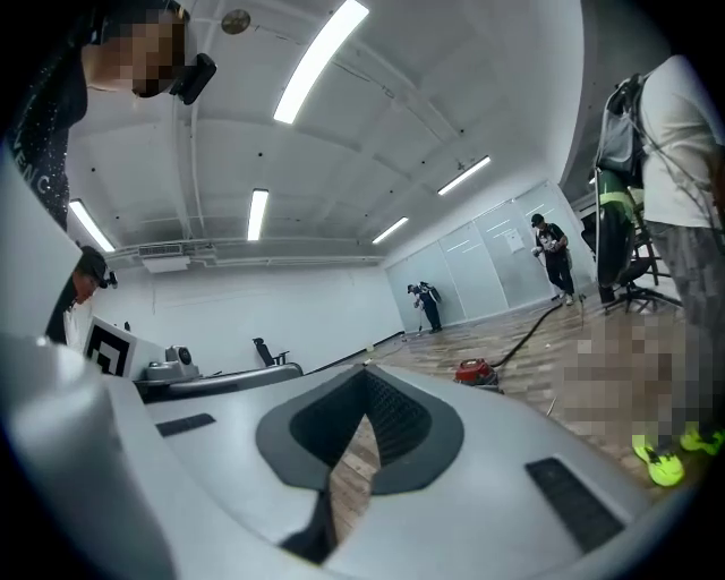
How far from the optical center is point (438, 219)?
4.569 metres

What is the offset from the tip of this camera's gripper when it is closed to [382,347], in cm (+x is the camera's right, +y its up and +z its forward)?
(51.0, -172.9, 473.9)

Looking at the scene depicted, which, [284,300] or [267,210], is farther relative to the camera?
[284,300]

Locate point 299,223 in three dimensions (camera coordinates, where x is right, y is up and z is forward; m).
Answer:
(-1.827, 1.752, 4.454)

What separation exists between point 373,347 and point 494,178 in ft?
18.846

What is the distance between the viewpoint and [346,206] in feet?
14.486

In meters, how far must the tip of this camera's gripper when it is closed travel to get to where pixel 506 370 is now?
2.158

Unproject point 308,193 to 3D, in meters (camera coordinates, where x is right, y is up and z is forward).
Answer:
(-1.276, 2.112, 3.495)

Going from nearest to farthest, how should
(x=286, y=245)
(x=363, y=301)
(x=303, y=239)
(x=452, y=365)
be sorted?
(x=452, y=365) → (x=303, y=239) → (x=286, y=245) → (x=363, y=301)

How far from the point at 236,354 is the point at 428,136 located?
6.084 meters

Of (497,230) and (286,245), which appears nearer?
(497,230)

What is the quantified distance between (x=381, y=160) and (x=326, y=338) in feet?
14.723

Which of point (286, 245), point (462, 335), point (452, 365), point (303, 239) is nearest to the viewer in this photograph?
point (452, 365)

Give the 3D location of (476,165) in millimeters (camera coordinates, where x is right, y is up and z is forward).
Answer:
(2115, 2296, 2523)

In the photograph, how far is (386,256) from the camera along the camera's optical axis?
6247 millimetres

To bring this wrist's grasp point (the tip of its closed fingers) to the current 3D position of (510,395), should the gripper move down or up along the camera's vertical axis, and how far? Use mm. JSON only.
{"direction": "down", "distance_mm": 858}

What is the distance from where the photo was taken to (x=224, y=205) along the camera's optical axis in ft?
8.956

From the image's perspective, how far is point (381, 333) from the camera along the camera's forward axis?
5.531 m

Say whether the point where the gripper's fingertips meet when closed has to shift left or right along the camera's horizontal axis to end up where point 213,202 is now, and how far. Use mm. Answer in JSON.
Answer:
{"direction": "left", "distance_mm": 2960}

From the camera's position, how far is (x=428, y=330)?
16.934 feet

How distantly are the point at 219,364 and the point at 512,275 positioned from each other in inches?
271.33

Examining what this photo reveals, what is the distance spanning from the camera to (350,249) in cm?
574.0

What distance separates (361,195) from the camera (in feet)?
13.508

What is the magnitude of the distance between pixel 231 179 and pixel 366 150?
100.59 inches

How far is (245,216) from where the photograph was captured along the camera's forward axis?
332.4 centimetres

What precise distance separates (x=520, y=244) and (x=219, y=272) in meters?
7.103
